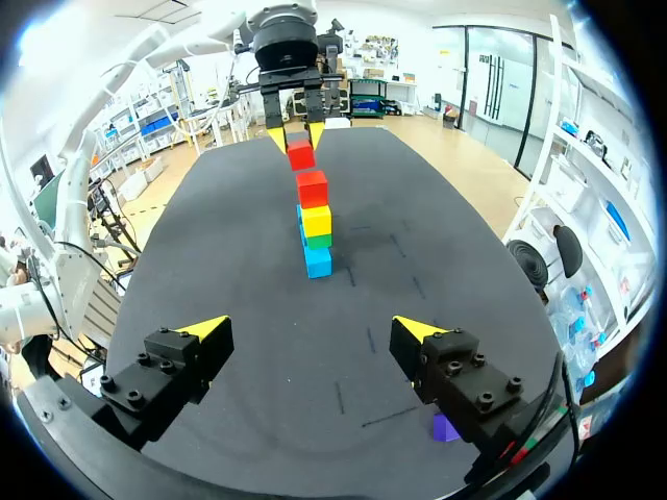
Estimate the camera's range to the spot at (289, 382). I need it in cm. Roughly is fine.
Maybe 19cm.
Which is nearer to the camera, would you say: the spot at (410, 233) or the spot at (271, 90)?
The spot at (271, 90) is closer to the camera.
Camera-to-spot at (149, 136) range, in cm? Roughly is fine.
I'd say 301cm.
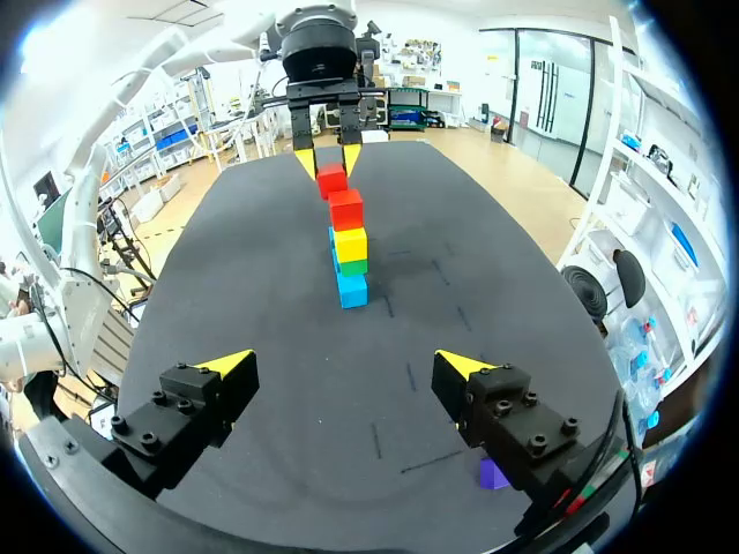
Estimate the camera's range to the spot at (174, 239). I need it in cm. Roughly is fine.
Maybe 174cm.
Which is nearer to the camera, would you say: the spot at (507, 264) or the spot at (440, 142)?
The spot at (507, 264) is closer to the camera.
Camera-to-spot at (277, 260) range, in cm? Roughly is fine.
I'd say 35cm.
